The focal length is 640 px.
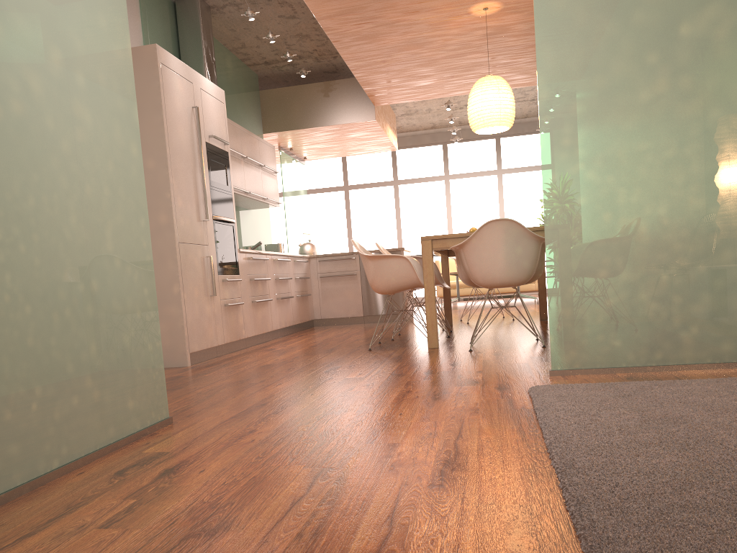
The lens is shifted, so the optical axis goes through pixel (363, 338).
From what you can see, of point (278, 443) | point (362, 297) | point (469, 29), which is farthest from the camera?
point (362, 297)

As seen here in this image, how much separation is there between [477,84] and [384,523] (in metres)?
4.94

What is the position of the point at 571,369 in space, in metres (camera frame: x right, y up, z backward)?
(1.00, -0.15, -3.05)

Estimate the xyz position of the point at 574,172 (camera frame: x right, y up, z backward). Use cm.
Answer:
(98, 77, -297)

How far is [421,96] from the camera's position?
8.05 metres

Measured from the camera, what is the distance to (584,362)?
3.04 metres

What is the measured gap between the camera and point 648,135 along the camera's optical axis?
2.89 meters

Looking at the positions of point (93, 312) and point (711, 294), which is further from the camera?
point (711, 294)

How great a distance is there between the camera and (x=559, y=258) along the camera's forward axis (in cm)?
302

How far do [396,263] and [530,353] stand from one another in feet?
4.18

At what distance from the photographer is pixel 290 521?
1.42 meters

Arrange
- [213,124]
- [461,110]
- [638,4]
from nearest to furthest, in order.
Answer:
[638,4] < [213,124] < [461,110]

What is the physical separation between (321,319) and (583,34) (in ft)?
18.0

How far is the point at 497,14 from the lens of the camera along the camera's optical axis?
566 cm

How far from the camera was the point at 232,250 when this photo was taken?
5564 mm

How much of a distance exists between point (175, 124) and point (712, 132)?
3511 millimetres

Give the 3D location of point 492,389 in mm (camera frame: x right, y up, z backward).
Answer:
(573, -230, -2828)

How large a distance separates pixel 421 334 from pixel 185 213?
2.34 metres

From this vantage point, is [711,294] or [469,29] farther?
[469,29]

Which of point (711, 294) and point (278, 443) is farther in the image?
point (711, 294)

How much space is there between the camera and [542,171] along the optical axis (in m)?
2.99

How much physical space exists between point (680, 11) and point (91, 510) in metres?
3.06

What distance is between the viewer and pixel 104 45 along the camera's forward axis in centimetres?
230
